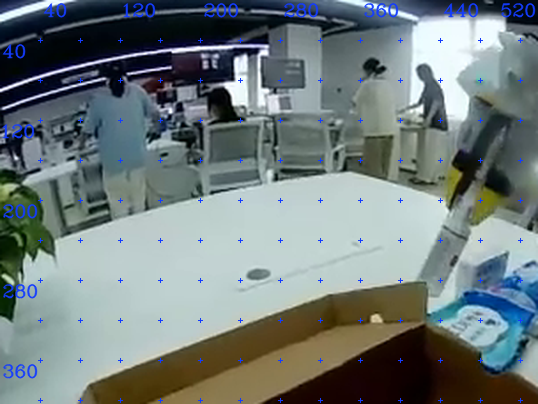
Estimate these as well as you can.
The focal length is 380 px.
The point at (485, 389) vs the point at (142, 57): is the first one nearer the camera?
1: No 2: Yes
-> 2
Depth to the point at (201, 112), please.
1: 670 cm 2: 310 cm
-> 2
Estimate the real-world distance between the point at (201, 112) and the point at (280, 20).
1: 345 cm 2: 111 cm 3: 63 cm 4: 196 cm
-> 1
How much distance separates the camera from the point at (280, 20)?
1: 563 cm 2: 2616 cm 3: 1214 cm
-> 1
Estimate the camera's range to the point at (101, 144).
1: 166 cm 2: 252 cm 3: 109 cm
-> 2
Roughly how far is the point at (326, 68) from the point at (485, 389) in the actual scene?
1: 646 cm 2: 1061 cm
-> 1
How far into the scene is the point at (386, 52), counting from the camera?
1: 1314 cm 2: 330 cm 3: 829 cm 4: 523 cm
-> 4
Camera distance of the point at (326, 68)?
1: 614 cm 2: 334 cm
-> 1
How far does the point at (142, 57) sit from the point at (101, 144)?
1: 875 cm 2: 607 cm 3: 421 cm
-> 3
